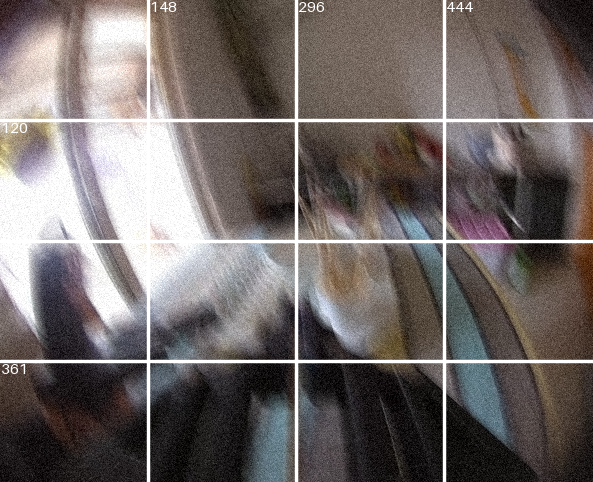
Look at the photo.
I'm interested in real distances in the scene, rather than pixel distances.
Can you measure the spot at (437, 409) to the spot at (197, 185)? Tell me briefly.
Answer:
1.4 meters
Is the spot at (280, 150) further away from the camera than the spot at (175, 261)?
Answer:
No
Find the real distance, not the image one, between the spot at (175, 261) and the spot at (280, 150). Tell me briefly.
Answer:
Approximately 2.0 meters.
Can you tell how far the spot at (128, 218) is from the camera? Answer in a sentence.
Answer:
It's roughly 2.4 meters from the lens.
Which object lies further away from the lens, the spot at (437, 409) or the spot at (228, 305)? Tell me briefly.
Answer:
the spot at (228, 305)
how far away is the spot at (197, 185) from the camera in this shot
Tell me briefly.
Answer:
1.2 meters, roughly.
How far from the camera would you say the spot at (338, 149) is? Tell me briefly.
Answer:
About 1.5 meters from the camera.
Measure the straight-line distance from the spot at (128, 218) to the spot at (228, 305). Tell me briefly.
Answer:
3.0 meters or so.
